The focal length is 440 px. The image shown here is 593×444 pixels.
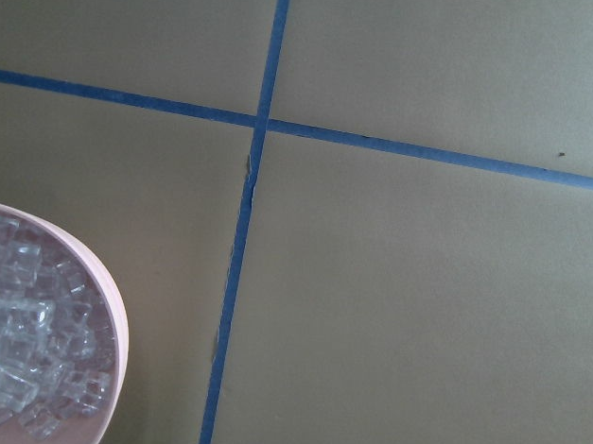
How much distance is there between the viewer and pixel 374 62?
37.1 centimetres

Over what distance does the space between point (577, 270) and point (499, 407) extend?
0.455ft

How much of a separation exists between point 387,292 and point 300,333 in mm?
83

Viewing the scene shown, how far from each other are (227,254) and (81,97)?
0.18m

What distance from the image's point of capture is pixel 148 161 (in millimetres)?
365

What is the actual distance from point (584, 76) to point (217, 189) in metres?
0.33

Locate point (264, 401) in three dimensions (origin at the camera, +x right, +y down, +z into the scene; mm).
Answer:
(-28, 154, 376)

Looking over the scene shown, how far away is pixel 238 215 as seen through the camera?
370mm

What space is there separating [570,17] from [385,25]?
0.536 ft

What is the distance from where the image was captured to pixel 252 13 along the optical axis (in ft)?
1.20

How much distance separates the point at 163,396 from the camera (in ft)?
1.22

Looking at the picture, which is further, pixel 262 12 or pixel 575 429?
pixel 575 429

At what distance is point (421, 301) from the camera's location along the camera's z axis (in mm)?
379

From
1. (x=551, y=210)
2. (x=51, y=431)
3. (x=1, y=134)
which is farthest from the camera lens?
(x=551, y=210)

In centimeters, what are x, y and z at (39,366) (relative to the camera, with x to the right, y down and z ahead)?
(-17.9, 10.0, 30.3)

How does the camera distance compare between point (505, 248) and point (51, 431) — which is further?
point (505, 248)

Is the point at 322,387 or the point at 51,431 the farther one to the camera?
the point at 322,387

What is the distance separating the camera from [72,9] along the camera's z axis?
35.8 centimetres

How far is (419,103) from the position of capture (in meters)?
0.37

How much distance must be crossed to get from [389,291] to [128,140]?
0.26m

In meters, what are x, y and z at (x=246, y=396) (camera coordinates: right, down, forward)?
(-0.043, 0.149, 0.375)

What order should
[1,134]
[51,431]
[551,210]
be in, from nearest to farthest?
1. [51,431]
2. [1,134]
3. [551,210]

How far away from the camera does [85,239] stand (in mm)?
364
